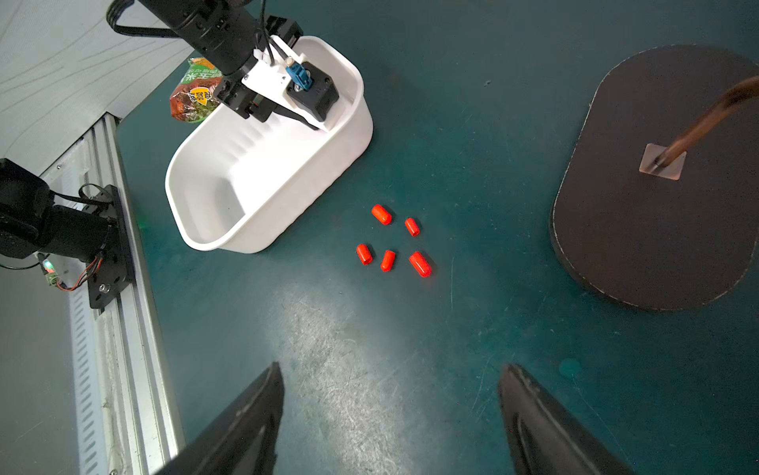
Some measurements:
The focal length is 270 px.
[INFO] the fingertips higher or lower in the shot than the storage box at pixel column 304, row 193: lower
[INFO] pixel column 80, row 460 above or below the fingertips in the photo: below
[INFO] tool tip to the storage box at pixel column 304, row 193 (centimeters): 24.8
